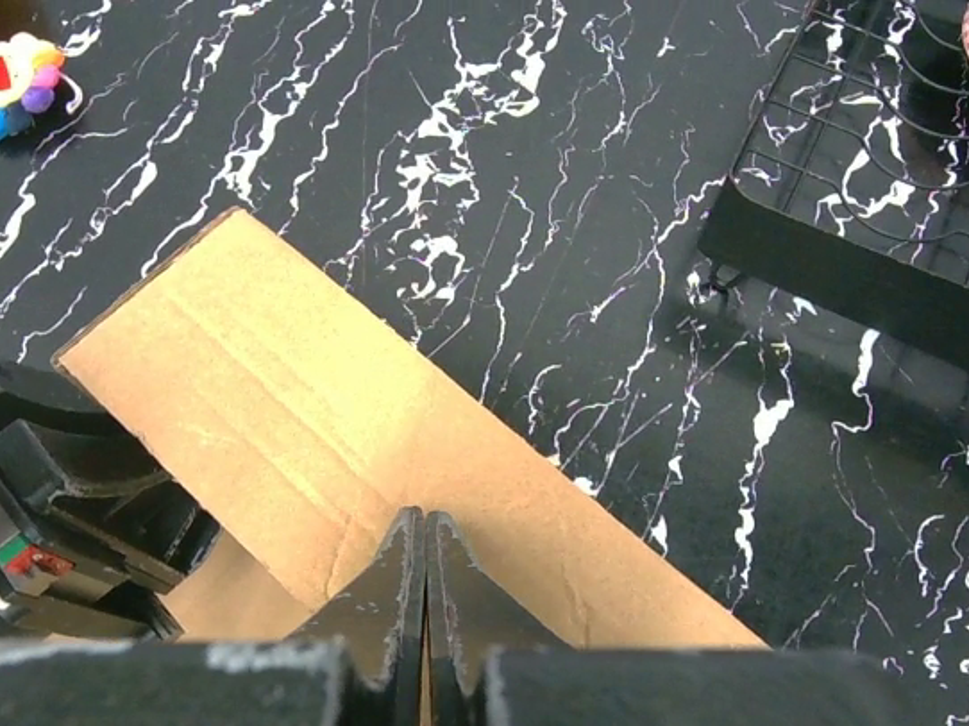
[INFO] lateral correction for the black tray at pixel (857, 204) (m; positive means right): 0.236
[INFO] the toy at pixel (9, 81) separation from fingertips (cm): 43.2
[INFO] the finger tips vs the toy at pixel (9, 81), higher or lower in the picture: lower
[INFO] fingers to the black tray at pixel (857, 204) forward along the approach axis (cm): 26.1
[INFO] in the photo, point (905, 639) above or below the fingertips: below
